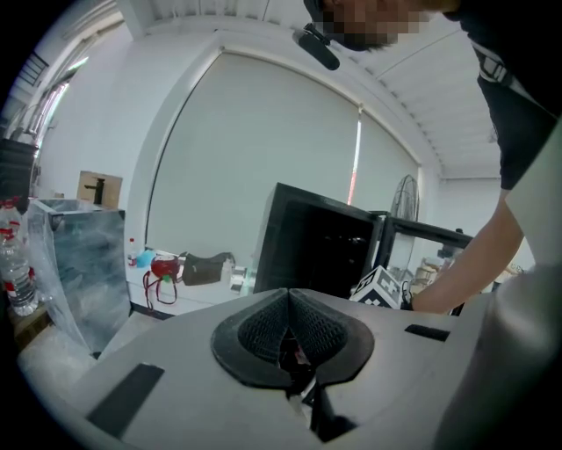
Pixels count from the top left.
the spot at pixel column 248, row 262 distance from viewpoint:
104.6 cm
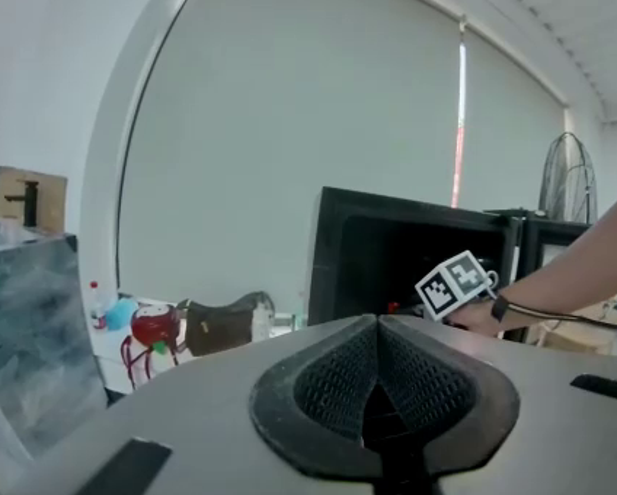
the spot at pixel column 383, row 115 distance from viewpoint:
93.9 cm
